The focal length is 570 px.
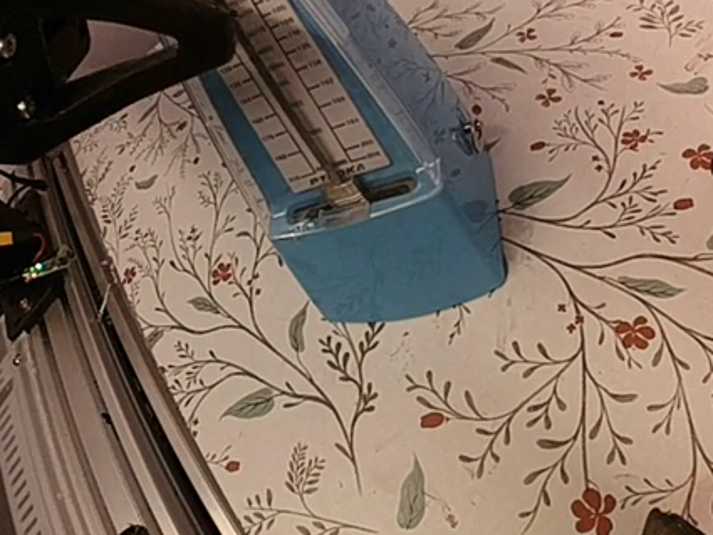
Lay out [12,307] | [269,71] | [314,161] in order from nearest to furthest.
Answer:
[269,71] < [314,161] < [12,307]

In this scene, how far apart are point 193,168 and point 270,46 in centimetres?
25.9

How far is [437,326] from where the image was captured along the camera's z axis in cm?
25.5

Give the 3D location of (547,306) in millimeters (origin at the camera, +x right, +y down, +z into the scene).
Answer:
(82, 17, 235)

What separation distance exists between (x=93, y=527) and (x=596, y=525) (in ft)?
0.882

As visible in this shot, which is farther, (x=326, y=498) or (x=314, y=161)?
(x=326, y=498)

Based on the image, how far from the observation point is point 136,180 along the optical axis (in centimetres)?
45.0

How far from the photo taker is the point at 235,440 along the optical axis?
27.4cm

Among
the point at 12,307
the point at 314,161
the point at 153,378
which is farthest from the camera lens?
the point at 12,307

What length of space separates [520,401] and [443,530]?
61 millimetres

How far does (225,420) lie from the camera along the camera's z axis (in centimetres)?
28.3

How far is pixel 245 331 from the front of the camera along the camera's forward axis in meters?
0.307

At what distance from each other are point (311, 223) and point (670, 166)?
168 mm

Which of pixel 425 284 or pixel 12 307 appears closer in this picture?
pixel 425 284

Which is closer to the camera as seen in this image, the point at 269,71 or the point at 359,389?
the point at 269,71

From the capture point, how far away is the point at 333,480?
239 millimetres

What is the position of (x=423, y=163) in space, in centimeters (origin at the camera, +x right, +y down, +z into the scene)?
(2.4, -3.8, 20.6)

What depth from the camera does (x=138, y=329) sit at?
35.3cm

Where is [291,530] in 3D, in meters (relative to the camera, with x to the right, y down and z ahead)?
(-0.030, 0.117, 0.235)

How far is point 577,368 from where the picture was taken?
0.705 feet

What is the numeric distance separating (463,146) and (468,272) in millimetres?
53

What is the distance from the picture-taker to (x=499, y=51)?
0.331 metres

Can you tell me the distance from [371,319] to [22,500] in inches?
10.99
